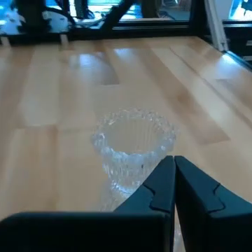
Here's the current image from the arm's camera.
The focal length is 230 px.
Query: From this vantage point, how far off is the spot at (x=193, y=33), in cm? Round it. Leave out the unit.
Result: 54
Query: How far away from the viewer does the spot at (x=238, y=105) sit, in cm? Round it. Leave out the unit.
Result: 29
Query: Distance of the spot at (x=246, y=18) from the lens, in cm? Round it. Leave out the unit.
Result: 60
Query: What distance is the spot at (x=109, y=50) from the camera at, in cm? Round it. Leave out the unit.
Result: 46
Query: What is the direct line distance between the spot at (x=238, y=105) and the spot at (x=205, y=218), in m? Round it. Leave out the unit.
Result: 0.27
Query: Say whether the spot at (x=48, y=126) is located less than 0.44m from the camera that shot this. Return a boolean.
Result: True
